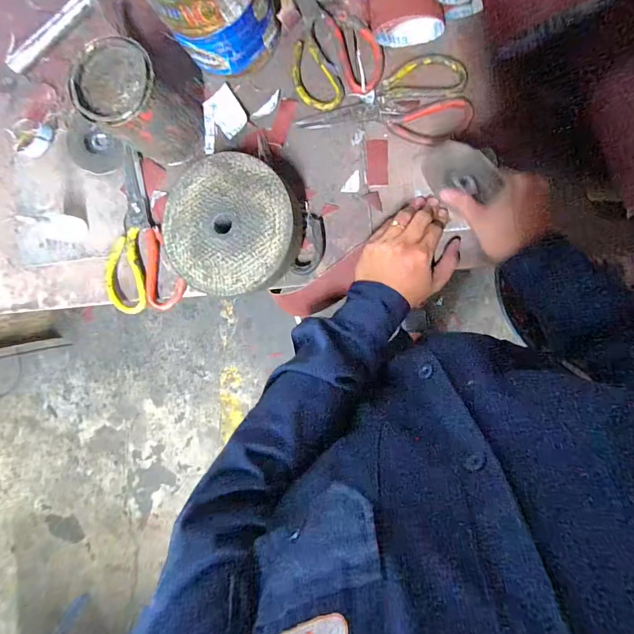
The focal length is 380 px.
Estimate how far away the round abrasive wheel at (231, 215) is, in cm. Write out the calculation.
Edge pixels: (231, 151), (231, 297)
Actual size ≈ 17.8 cm
Size in the image = 297 − 151 = 146 px
Depth = focal length × actual size / size in the image = 380 × 17.8 / 146 = 46.3 cm
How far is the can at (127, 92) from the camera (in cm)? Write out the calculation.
Edge pixels: (84, 50), (191, 160)
Actual size ≈ 17.8 cm
Size in the image = √((191 − 84)² + (160 − 50)²) = 153 px
Depth = focal length × actual size / size in the image = 380 × 17.8 / 153 = 44.2 cm
